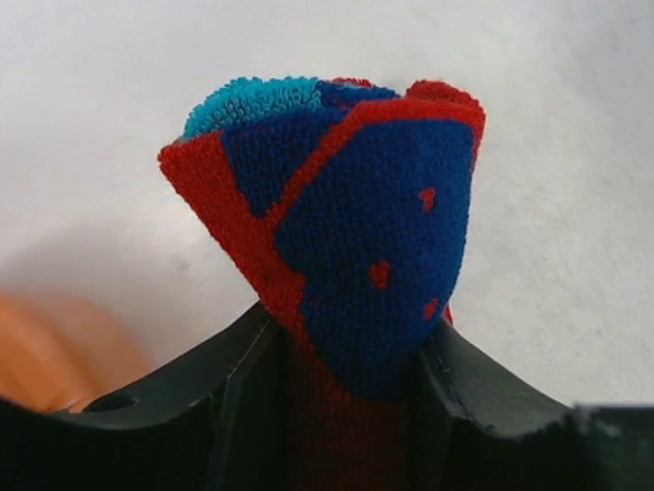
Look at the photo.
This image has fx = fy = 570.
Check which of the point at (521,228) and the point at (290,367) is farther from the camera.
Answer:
The point at (521,228).
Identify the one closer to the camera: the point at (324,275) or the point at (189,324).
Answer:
The point at (324,275).
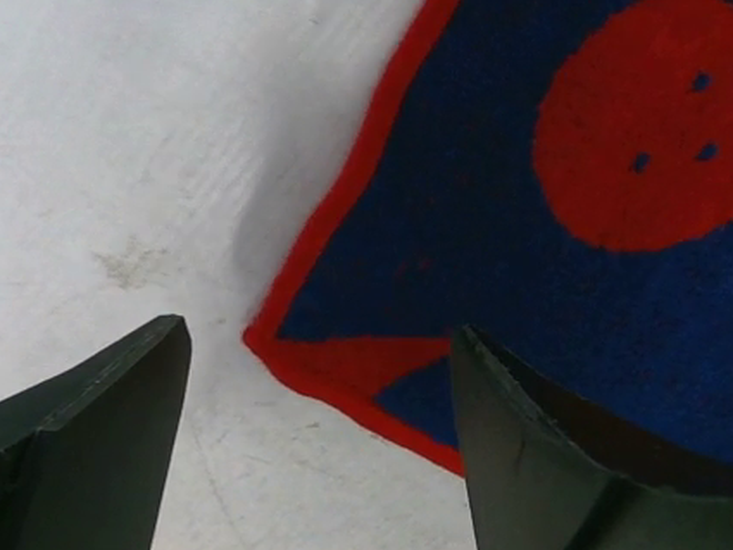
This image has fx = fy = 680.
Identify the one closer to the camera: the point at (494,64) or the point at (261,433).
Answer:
The point at (494,64).
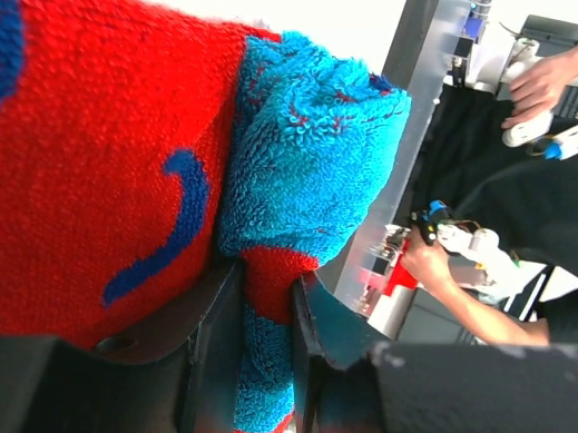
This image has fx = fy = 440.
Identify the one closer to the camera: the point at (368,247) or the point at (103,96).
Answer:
The point at (103,96).
